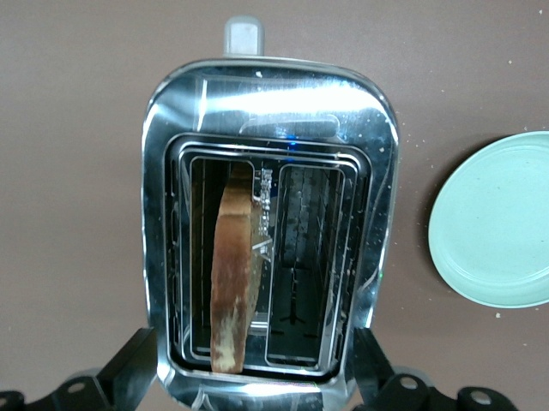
Q1. The plate @ x=489, y=223: which way does the bread slice @ x=235, y=265 have to move to get there, right or left?
A1. Right

Q2. With respect to the plate @ x=489, y=223, where is the bread slice @ x=235, y=265 in depth from the camera: closer or farther?
A2. Closer

Q3. For the gripper to reach the toaster @ x=310, y=126, is the correct image-space direction down or up?
A3. Up

Q4. Which horizontal direction does the toaster @ x=310, y=126 take toward the plate @ x=489, y=223 in this image, right or left?
A4. Right

Q5. How does the toaster @ x=310, y=126 compare with the plate @ x=489, y=223 in distance from the camera? Answer closer or farther.
A5. Closer

Q6. Should the plate @ x=489, y=223 go down or up in the frame in order to reach the toaster @ x=310, y=126?
A6. Up

Q7. In which vertical direction within the image would the gripper move toward the bread slice @ x=235, y=265?
A7. Up

